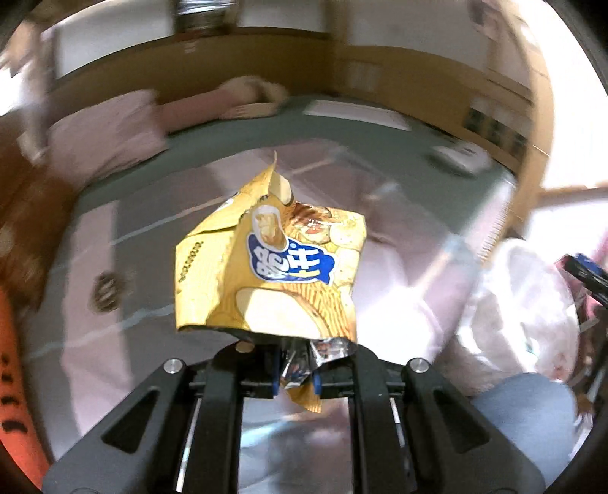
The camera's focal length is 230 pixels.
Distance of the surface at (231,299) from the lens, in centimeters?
6.2
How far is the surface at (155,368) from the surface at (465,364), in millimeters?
423
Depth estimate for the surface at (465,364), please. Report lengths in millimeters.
240
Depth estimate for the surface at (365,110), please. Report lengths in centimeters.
112.7
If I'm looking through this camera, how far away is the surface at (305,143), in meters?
0.645
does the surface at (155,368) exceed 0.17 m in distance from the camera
yes
